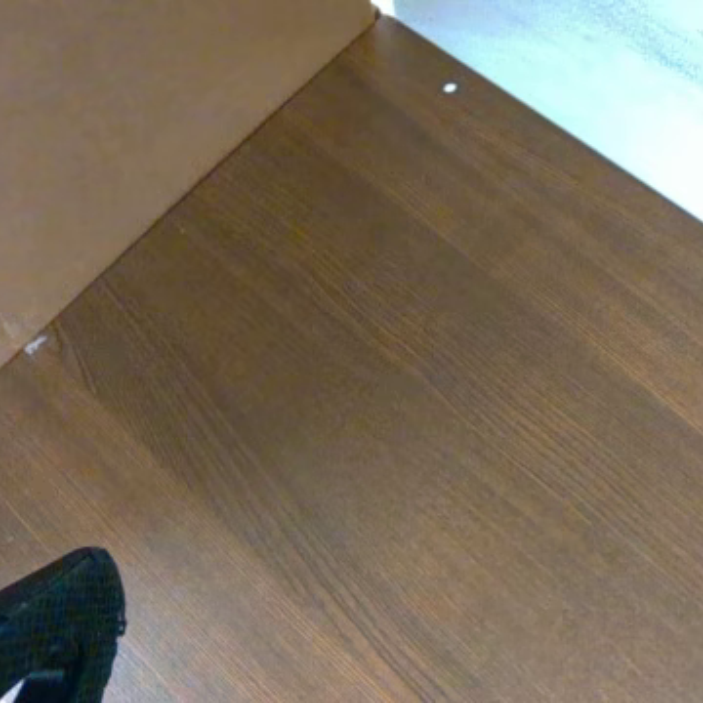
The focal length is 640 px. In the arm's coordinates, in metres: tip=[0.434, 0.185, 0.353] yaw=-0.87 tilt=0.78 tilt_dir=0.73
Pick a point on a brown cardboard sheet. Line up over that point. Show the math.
Brown cardboard sheet: pixel (22, 120)
Where the gripper would land: (449, 570)
Gap right in the image ≈ -0.267 m
Gap up in the image ≈ 0.262 m
Image right, in the arm's axes = (cos(yaw), sin(yaw)) = (cos(-0.87), sin(-0.87)) = (0.645, -0.764)
Image up, in the arm's axes = (-sin(yaw), cos(yaw)) = (0.764, 0.645)
Move = gap right × image right + gap up × image up = -0.267 × (0.645, -0.764) + 0.262 × (0.764, 0.645) = (0.028, 0.373) m
Target = tip + move = (0.434, 0.185) + (0.028, 0.373) = (0.462, 0.558) m
Length of the move = √(0.028² + 0.373²) = 0.374 m
Lined up before the move (within 0.02 m)? 0.374 ≥ 0.02, so no
